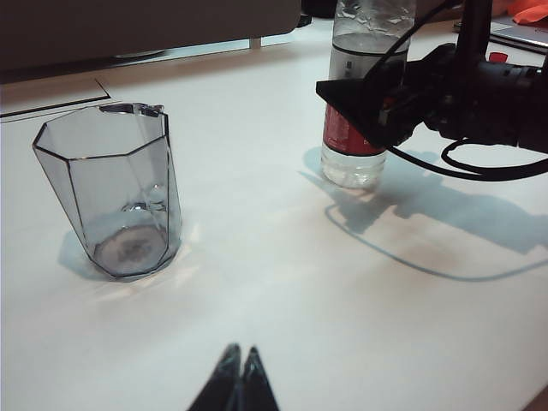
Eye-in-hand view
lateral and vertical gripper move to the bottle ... Right 72 mm; up 56 mm
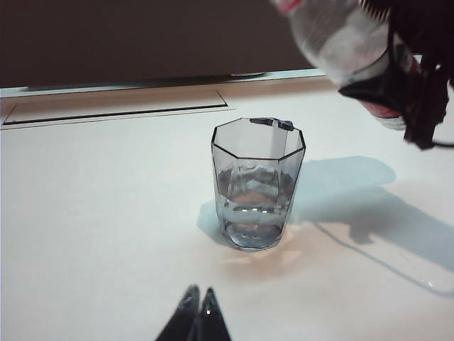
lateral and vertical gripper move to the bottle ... Right 90 mm; up 50 mm
